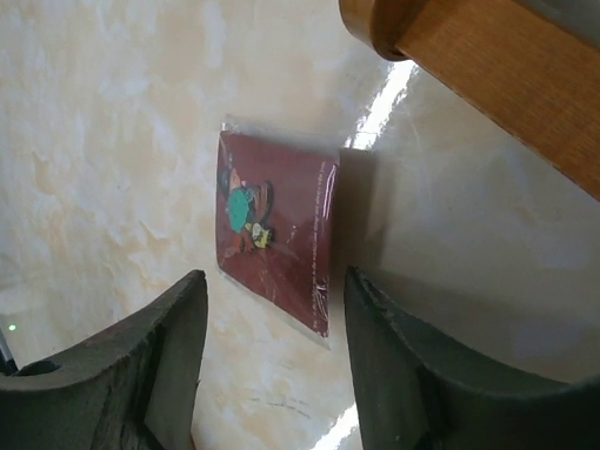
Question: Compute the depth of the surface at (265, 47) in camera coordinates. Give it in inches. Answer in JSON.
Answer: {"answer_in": 6.3}

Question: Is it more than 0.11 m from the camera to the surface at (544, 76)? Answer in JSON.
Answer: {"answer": false}

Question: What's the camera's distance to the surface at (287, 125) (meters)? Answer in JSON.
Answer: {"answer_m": 0.160}

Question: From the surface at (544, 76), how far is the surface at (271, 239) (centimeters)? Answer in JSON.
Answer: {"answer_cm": 9.9}

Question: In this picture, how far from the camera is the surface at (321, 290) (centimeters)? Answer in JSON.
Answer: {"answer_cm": 14.5}

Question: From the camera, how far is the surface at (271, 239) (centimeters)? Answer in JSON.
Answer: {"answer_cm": 16.0}

